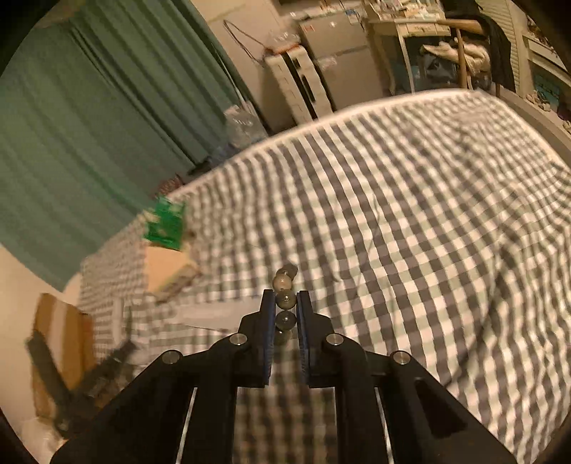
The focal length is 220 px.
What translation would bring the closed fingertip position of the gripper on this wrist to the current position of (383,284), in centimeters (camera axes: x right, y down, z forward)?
(7.7, -0.1, 3.2)

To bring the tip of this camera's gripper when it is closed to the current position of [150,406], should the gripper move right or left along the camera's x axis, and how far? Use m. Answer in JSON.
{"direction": "left", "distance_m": 0.038}

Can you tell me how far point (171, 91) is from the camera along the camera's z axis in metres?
1.384

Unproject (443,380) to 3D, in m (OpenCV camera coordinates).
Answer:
(0.115, 0.103, 0.104)

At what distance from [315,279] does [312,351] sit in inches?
4.87

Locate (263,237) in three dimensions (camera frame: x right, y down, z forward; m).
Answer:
(-0.024, -0.003, 0.239)

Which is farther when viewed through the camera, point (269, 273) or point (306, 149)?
point (306, 149)

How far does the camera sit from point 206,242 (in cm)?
28.0

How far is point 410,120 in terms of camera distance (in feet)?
0.731

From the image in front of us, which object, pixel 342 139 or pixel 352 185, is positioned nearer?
pixel 352 185

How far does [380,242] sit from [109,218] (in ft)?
4.614

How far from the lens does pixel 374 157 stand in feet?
0.730

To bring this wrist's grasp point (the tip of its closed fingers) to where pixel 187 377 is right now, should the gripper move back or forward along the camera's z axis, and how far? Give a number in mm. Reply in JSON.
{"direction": "back", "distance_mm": 73}

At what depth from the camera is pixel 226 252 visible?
0.254 meters

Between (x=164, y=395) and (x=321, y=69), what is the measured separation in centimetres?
156.1

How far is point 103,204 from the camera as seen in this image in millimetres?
974

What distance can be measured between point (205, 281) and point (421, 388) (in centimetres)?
24.2

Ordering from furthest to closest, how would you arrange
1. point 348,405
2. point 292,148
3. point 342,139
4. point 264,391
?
point 292,148
point 342,139
point 264,391
point 348,405

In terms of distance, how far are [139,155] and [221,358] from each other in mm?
1934

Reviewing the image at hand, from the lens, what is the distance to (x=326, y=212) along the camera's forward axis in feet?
0.719

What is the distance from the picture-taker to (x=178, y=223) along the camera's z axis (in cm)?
25.5

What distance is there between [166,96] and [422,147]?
80.51 inches

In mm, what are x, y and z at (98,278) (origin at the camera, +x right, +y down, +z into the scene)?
(-479, 98, 405)

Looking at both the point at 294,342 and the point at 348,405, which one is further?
the point at 294,342

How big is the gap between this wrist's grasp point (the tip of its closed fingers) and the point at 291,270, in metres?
0.021

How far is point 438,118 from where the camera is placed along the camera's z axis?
0.209m

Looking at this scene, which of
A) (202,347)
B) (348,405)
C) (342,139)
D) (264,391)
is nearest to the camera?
(348,405)
